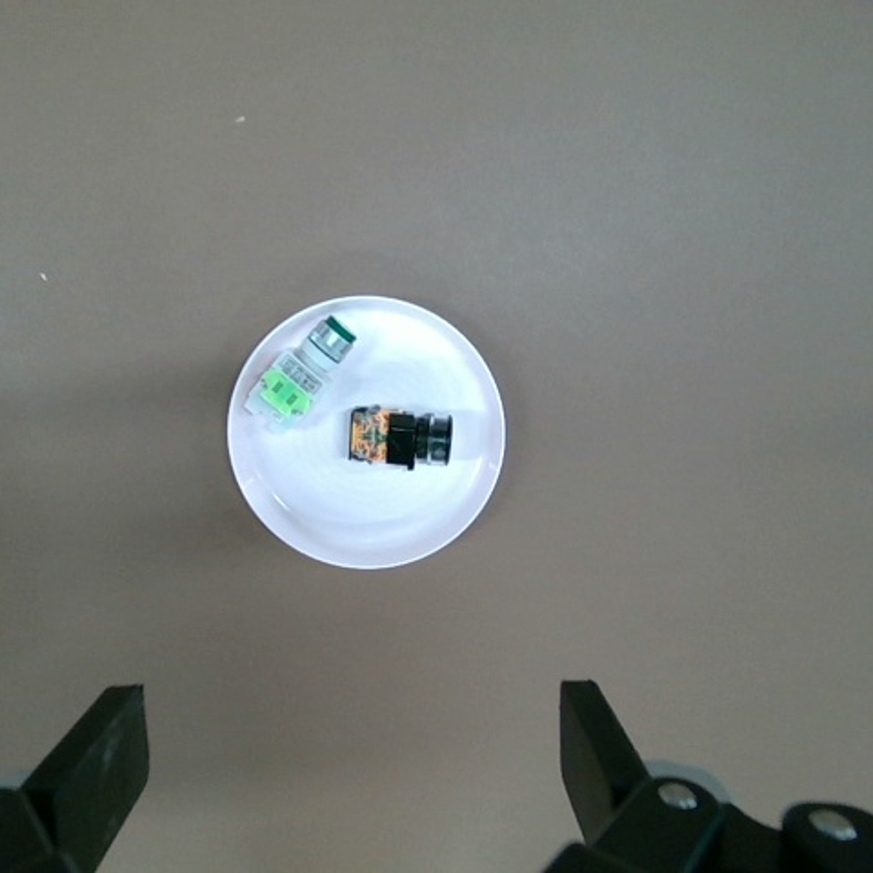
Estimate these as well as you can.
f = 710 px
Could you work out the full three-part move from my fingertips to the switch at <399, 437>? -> 1.4 cm to the right, 2.7 cm up, 29.7 cm forward
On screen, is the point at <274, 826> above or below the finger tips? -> below
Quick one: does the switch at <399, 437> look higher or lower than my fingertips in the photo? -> higher
